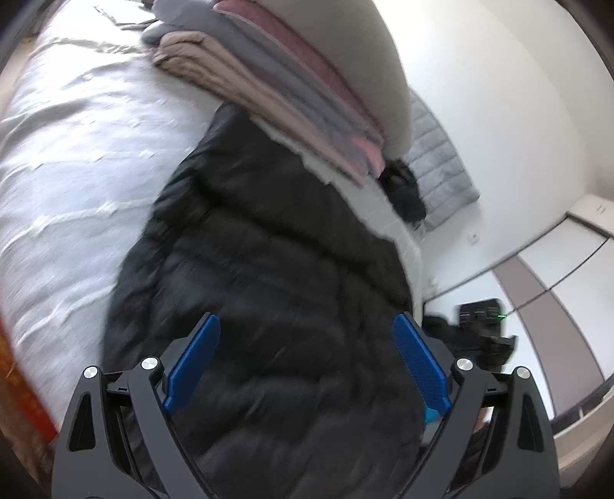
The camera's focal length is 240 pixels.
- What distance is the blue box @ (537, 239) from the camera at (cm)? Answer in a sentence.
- I don't see the blue box anywhere in the frame.
- How far does the spot at (146, 213) sit from the spot at (454, 143) (cm)? Tell me briefly.
- About 209 centimeters.
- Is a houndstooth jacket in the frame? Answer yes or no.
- No.
- Find a black puffer jacket. Give the pixel, then the depth in cm.
- (269, 261), 26 centimeters
